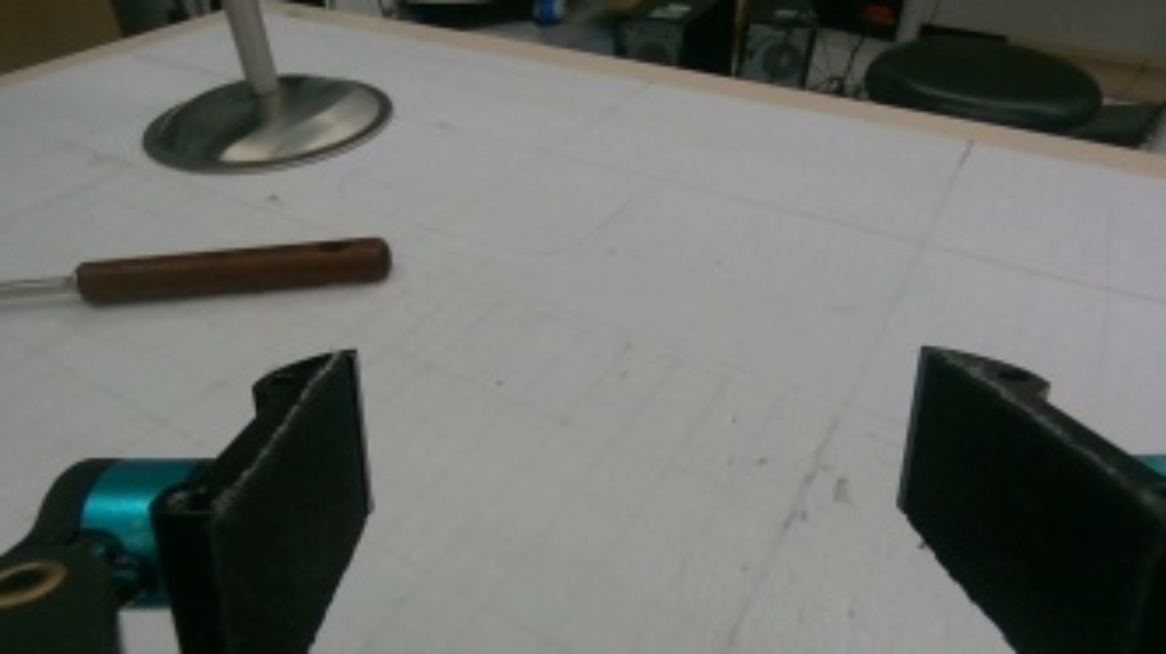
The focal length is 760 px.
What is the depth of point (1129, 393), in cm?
25.9
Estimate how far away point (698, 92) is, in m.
0.491
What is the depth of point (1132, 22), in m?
1.557
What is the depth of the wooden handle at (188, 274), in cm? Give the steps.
True size: about 12.4 cm
Endpoints: (79, 284), (389, 258)
Apparent size = sqrt((389 - 79)^2 + (284 - 258)^2) = 311 px
Depth = focal length * true size / apparent size = 760 * 12.4 / 311 = 30.3 cm
